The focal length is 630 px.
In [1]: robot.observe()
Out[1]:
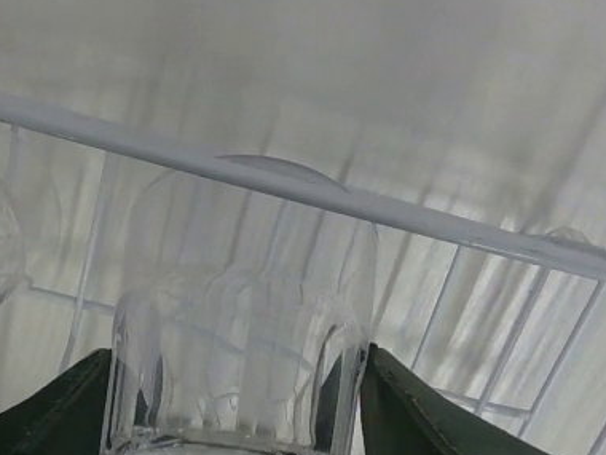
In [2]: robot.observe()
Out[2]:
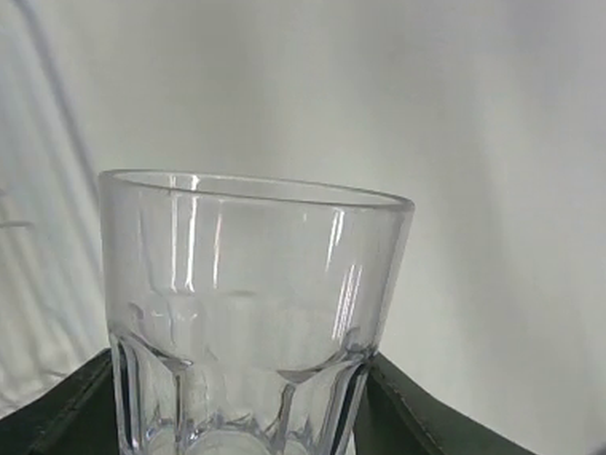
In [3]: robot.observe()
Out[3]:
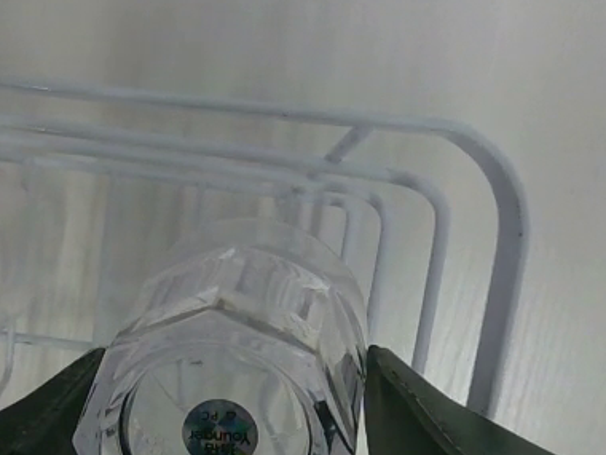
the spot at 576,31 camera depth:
237 millimetres
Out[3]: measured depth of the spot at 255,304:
115 millimetres
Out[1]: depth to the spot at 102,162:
219 millimetres
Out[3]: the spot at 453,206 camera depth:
239 millimetres
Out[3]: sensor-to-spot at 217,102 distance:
228 millimetres
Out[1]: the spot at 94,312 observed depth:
235 millimetres
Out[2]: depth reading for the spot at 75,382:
115 millimetres
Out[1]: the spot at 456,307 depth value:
243 millimetres
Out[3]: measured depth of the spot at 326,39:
230 millimetres
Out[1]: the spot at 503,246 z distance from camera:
237 millimetres
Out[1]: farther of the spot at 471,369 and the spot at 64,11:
the spot at 471,369
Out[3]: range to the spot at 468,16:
233 millimetres
